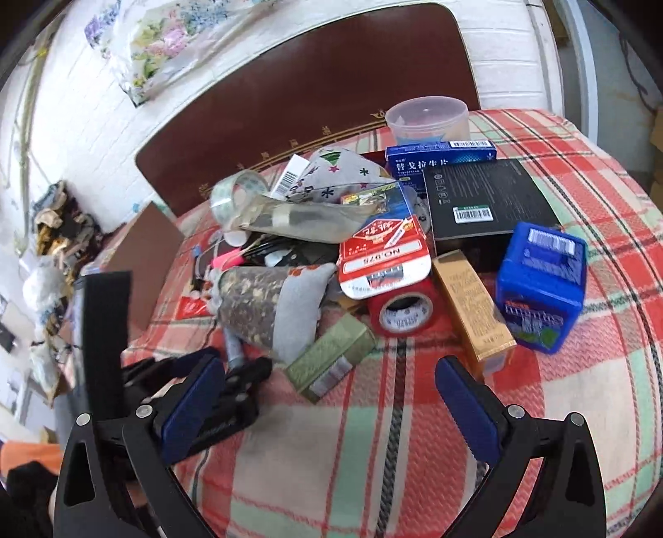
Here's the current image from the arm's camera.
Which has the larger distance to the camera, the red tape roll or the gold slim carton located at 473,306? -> red tape roll
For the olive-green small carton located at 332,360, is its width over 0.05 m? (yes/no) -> no
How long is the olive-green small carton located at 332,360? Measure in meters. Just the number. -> 0.060
